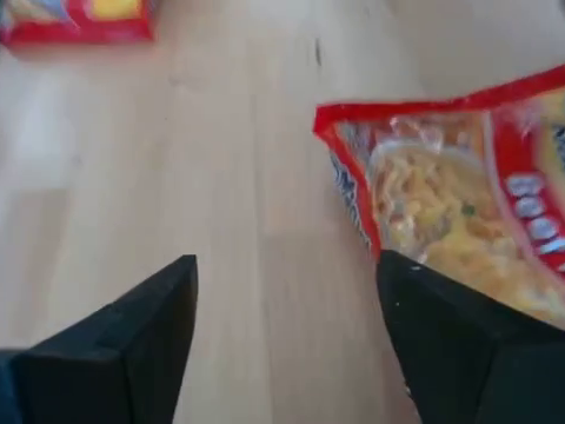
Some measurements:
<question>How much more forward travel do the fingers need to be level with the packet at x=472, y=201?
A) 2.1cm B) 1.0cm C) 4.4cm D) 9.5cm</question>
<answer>A) 2.1cm</answer>
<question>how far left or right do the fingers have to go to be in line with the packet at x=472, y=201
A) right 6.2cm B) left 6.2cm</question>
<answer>A) right 6.2cm</answer>
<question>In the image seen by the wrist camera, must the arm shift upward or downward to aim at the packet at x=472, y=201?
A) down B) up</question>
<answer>B) up</answer>
